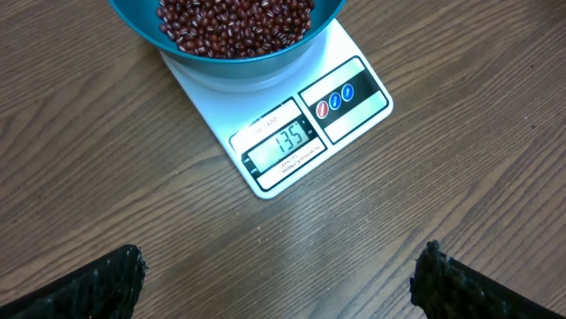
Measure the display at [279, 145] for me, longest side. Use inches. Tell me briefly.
Along its longest axis, the display at [279, 145] measures 2.0 in.
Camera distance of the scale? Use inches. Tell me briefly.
From where the picture was taken, the scale is about 9.8 in away.
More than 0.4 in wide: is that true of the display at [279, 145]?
Yes
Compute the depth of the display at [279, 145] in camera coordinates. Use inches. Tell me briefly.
Seen from the camera, the display at [279, 145] lies at a depth of 9.7 in.
